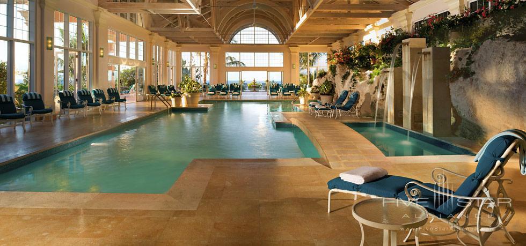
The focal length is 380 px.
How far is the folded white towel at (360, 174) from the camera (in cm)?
310.0
